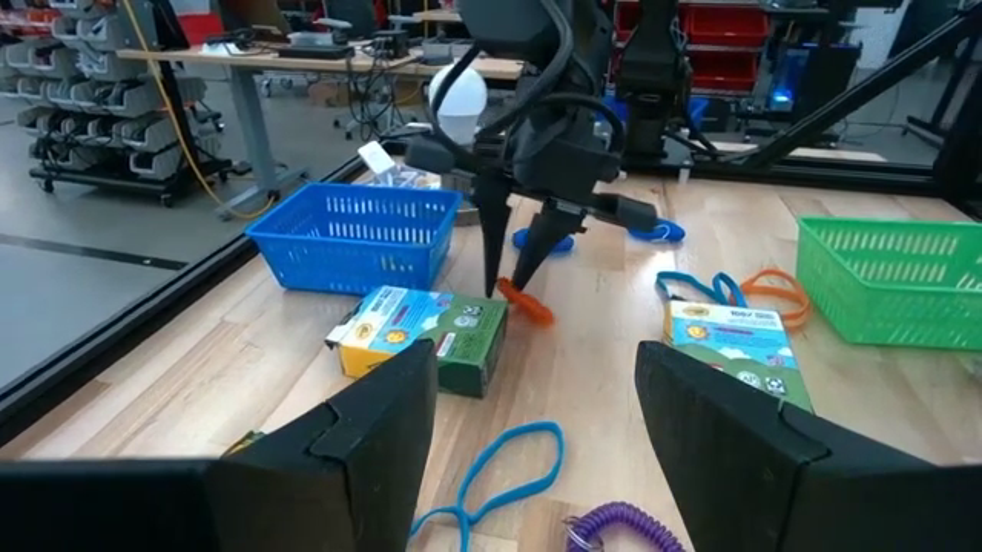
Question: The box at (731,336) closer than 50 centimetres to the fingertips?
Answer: yes

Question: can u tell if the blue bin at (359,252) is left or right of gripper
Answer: Left, no doubt.

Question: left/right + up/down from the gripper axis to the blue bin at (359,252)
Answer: Shift 4.4 inches to the left and 2.1 inches down.

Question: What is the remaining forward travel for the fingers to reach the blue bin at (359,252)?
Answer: Looks like 10.3 inches.

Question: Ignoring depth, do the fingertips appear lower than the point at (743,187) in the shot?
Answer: Yes.

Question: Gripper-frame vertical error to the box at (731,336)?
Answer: The up/down offset of the box at (731,336) from the tool axis, in gripper coordinates, is 3.4 inches down.

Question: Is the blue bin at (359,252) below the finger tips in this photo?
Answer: No.

